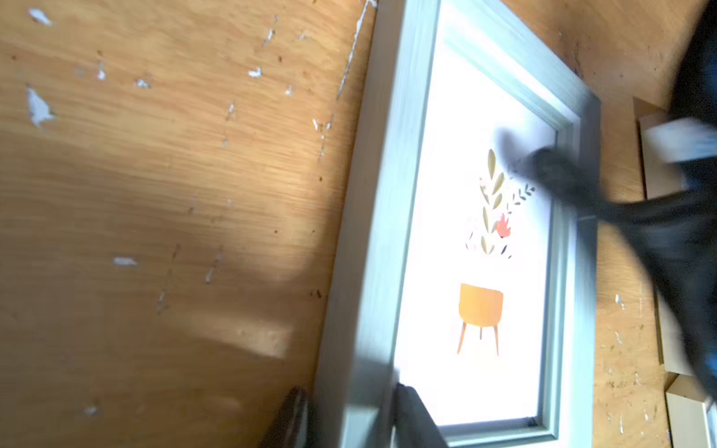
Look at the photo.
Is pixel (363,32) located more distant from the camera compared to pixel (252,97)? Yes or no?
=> Yes.
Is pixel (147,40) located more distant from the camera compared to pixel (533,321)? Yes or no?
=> No.
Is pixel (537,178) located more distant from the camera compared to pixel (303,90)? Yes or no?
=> Yes.
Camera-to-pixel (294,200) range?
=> Approximately 99 mm.
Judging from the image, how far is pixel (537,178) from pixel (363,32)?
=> Approximately 96 mm.
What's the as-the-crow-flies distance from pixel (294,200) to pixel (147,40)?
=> Approximately 57 mm.
